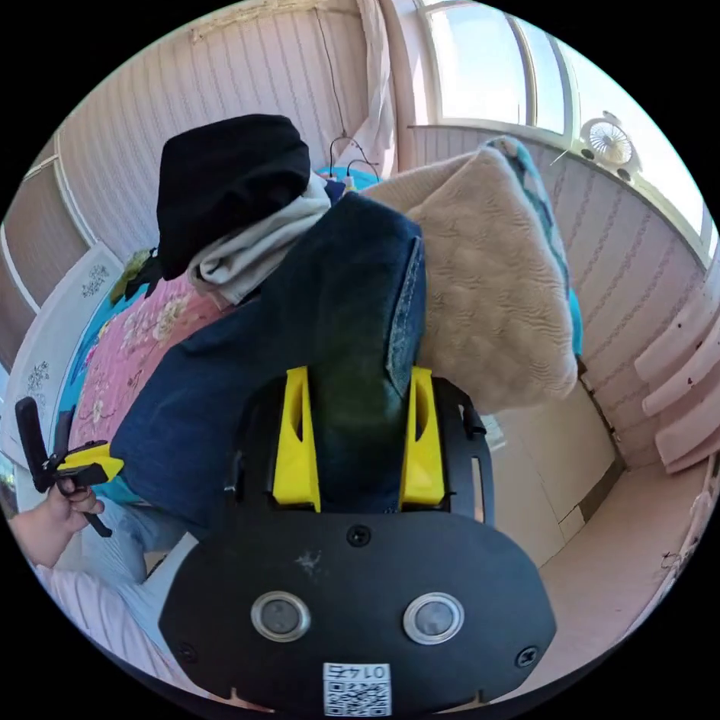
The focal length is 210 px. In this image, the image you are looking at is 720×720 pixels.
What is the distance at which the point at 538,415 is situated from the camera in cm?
82.4

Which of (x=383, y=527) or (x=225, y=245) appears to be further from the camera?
(x=225, y=245)

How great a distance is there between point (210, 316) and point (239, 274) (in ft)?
0.646

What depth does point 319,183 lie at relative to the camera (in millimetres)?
302

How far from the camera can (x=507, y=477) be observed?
71.5 centimetres

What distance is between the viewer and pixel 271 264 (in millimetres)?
359

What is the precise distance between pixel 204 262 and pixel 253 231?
95mm

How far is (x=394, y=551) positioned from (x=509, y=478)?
1046 mm

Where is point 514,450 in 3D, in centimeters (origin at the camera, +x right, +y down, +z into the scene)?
(70.8, 40.6, 76.9)

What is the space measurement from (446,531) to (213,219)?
14.90 inches

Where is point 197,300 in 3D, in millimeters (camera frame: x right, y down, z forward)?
(-499, -188, 532)

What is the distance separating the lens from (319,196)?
0.321 metres

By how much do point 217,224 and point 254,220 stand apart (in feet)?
0.182

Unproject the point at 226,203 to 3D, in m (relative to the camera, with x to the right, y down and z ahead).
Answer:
(-0.178, -0.211, 0.208)

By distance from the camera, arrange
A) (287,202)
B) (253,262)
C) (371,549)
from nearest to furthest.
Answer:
(371,549) < (287,202) < (253,262)

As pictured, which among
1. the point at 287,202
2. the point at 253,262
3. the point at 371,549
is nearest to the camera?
the point at 371,549

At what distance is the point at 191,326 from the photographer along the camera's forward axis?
459 mm

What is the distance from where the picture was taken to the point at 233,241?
276 mm

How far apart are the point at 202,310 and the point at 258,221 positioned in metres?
0.359

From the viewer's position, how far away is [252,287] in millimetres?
382

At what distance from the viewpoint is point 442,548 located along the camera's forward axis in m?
0.038

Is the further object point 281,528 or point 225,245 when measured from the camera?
point 225,245
